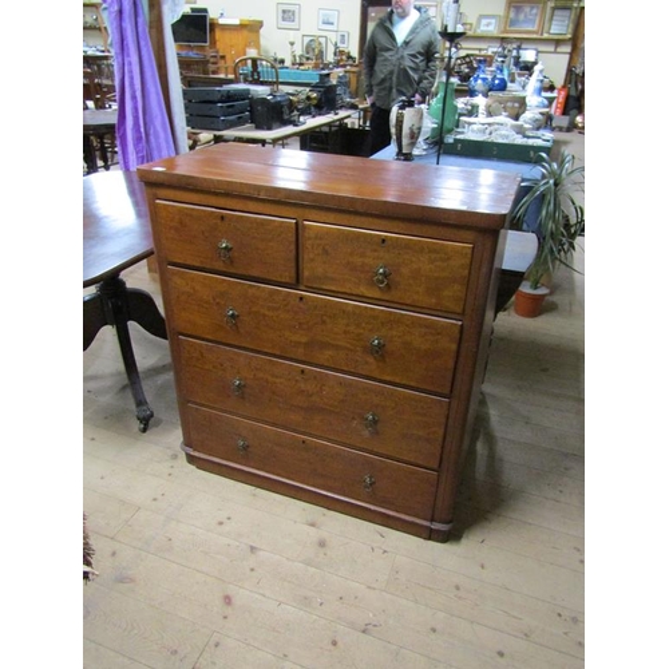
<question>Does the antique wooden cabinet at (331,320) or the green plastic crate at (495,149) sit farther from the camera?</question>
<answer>The green plastic crate.</answer>
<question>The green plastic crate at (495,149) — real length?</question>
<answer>47 cm.</answer>
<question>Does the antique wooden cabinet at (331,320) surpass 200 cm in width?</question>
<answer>No.</answer>
